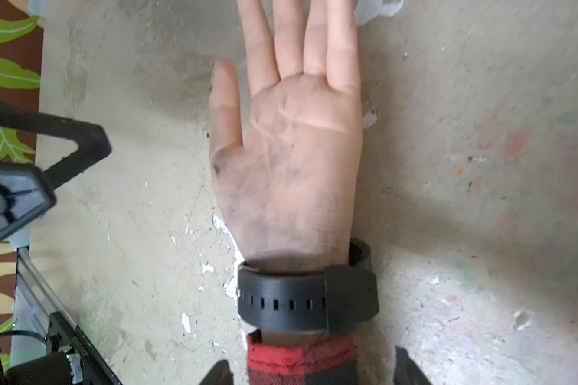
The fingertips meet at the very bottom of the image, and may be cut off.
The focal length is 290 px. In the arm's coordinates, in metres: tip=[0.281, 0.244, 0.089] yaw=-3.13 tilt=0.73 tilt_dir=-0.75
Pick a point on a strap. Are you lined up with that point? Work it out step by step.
Strap: at (303, 302)
Going straight down, the gripper lands at: (393, 308)
Gap right in the image ≈ -0.017 m
Gap up in the image ≈ 0.015 m
Image right, in the arm's axes = (cos(yaw), sin(yaw)) = (cos(-3.13), sin(-3.13)) = (-1.000, -0.012)
Image up, in the arm's axes = (-sin(yaw), cos(yaw)) = (0.012, -1.000)
Move = gap right × image right + gap up × image up = -0.017 × (-1.000, -0.012) + 0.015 × (0.012, -1.000) = (0.017, -0.015) m
New position = tip + move = (0.281, 0.244) + (0.017, -0.015) = (0.298, 0.229) m
Length of the move = √(0.017² + (-0.015)²) = 0.023 m
Lined up (within 0.02 m)? 0.023 ≥ 0.02, so no
